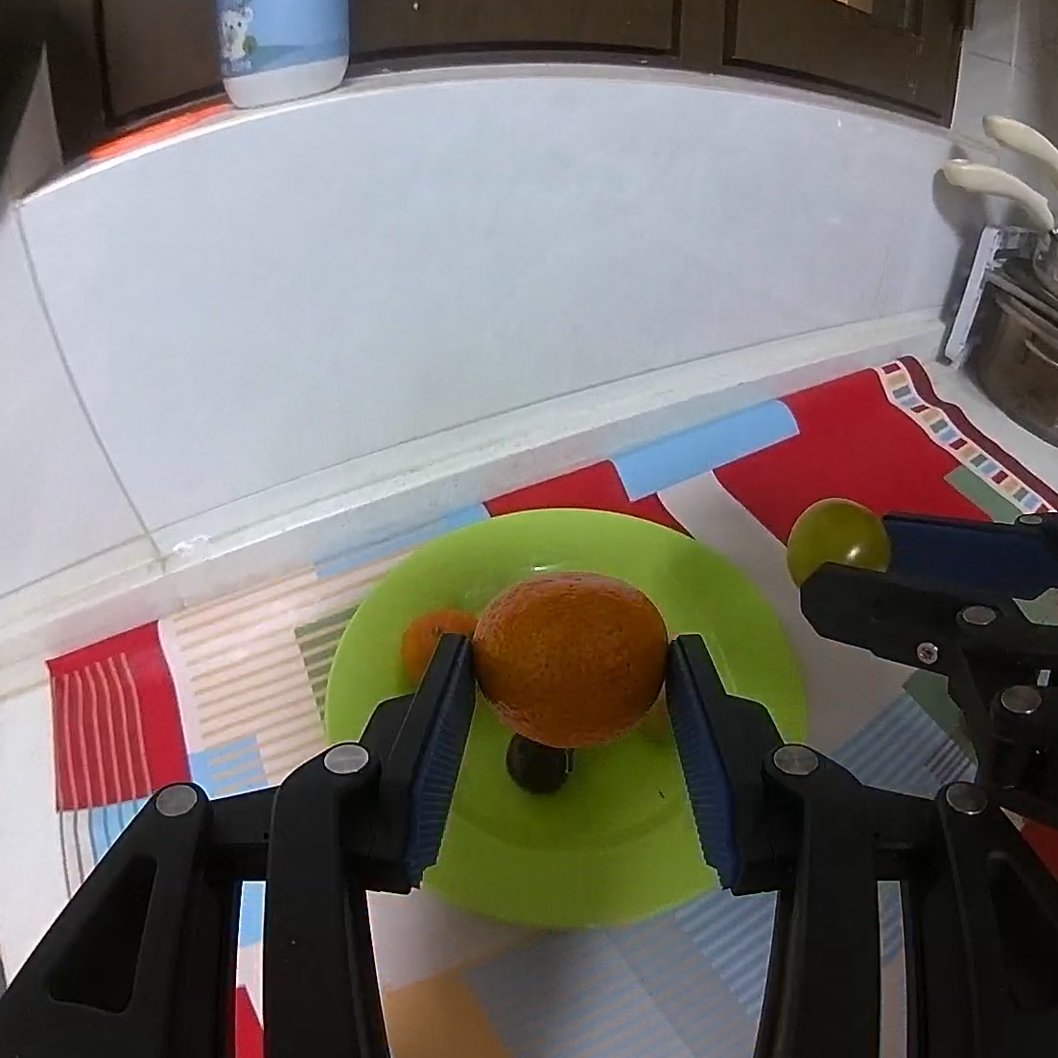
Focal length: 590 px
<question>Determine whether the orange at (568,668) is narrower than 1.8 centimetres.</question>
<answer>no</answer>
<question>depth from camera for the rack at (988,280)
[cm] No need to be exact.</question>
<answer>45 centimetres</answer>
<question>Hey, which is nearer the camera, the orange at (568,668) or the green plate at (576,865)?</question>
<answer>the orange</answer>
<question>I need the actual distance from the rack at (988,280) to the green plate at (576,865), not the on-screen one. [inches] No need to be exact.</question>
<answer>24 inches</answer>
